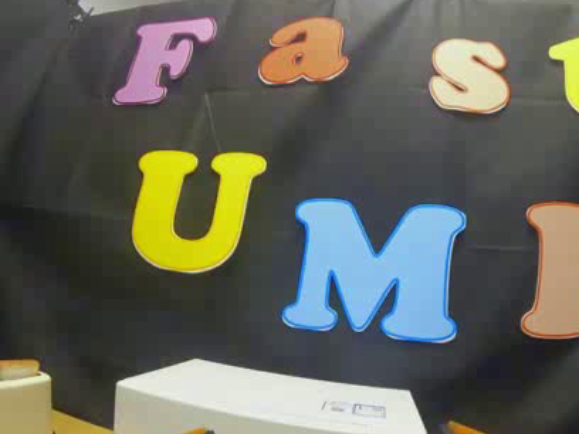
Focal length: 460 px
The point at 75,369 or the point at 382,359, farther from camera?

In terms of distance to the camera, between the point at 75,369 and the point at 382,359 the larger belongs to the point at 75,369.

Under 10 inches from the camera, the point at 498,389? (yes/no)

No

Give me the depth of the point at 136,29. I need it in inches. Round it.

Along the camera's viewing axis, the point at 136,29 is 49 inches out.

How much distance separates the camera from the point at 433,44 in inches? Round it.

The photo places the point at 433,44 at a depth of 39 inches.

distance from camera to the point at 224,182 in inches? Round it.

In this image, the depth of the point at 224,182 is roughly 40 inches.

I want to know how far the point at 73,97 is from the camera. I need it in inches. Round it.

From the viewpoint of this photo, the point at 73,97 is 47 inches away.

